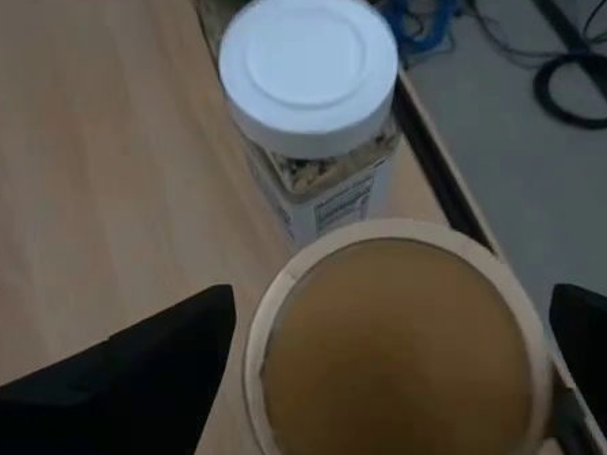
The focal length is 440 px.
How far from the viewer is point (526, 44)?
1.329 metres

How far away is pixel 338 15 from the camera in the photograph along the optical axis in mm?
115

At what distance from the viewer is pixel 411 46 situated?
4.347ft

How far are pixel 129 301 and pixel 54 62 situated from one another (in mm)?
141

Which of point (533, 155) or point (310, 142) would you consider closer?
point (310, 142)

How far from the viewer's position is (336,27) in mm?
113

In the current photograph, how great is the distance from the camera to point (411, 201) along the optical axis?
20.9cm

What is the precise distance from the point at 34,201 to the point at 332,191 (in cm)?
16.4

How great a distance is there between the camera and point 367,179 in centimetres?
13.9

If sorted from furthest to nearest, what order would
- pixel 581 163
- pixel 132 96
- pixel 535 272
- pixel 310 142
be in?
pixel 581 163 > pixel 535 272 > pixel 132 96 > pixel 310 142

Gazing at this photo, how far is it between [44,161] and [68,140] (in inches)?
0.61

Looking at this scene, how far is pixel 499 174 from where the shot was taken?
119.3 cm

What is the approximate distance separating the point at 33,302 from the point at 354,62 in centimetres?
34.7

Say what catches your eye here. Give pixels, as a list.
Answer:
- wide tan-lidded jar (392, 341)

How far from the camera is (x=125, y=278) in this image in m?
0.207

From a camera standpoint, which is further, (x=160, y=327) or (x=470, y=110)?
(x=470, y=110)

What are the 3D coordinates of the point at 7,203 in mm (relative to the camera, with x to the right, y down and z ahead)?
(-241, -19, 389)

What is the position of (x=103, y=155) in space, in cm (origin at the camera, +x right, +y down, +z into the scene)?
(-9.8, -3.6, 22.9)
